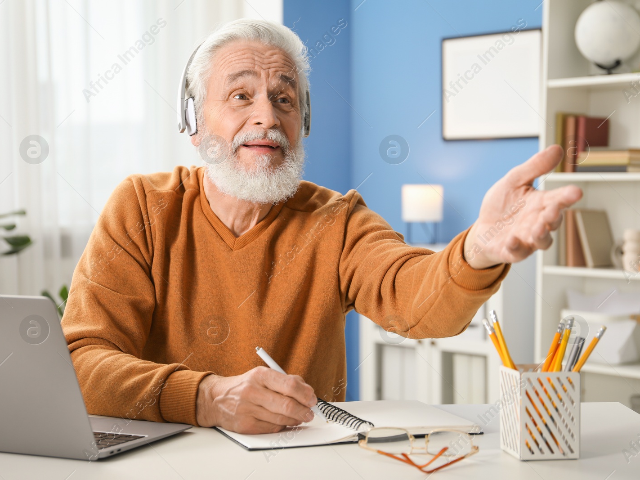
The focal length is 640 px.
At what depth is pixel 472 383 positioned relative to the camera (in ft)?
9.72

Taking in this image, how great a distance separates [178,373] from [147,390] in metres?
0.06

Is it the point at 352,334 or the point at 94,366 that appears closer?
the point at 94,366

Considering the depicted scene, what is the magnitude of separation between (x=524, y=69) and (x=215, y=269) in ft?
8.15

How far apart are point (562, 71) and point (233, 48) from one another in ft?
6.19

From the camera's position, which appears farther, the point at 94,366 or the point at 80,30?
the point at 80,30

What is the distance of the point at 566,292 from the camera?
2.95 m

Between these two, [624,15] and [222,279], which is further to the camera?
[624,15]

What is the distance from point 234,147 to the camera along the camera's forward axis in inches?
57.7

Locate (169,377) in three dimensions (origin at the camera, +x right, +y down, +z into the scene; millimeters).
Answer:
(-245, 224, 1036)

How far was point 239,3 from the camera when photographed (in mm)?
3553

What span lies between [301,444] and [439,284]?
0.35 metres

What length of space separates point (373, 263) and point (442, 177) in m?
2.43

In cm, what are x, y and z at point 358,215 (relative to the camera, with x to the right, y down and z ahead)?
(9, -6, 146)

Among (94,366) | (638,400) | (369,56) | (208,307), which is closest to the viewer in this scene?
(94,366)

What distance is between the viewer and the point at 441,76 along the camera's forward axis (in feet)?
11.8

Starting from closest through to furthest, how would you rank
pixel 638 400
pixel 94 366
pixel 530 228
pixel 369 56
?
pixel 530 228 < pixel 94 366 < pixel 638 400 < pixel 369 56

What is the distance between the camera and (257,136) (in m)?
1.44

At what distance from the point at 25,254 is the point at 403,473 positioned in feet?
7.44

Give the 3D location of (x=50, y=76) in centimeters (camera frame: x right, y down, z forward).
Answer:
(-112, -68, 263)

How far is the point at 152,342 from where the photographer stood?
135cm

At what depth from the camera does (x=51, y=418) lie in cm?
82

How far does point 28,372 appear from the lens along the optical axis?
81cm
